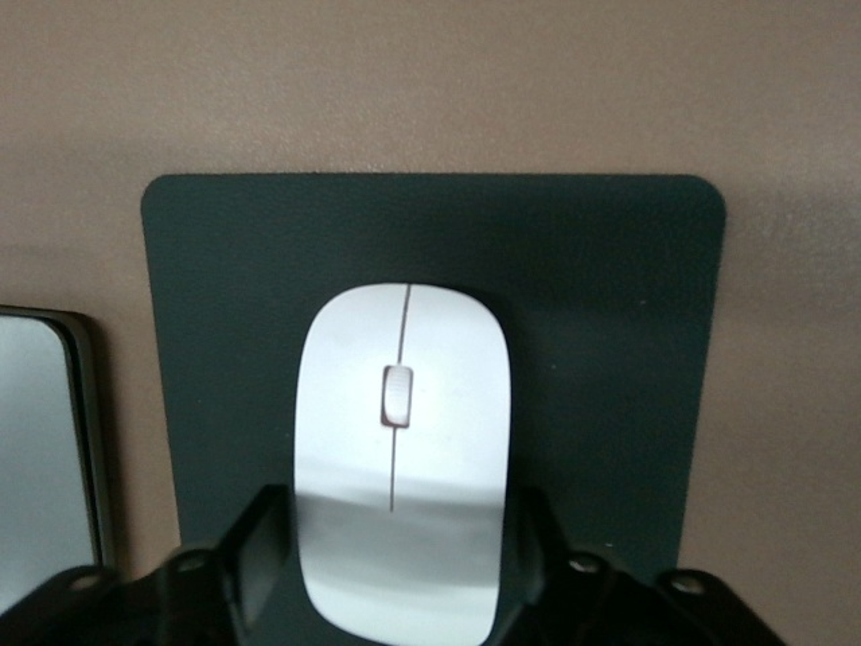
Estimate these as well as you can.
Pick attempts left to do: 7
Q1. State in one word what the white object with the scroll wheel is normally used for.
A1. Pointing

Q2. How far are the gripper fingertips from the mouse at (402, 451)?
A2. 3.9 cm.

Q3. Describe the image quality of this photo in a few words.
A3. Soft and slightly grainy.

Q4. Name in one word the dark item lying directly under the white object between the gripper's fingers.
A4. Mousepad

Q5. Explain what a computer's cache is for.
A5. A cache keeps frequently used data close at hand so it can be accessed faster.

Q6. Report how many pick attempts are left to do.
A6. There are 7 pick attempts left to do.

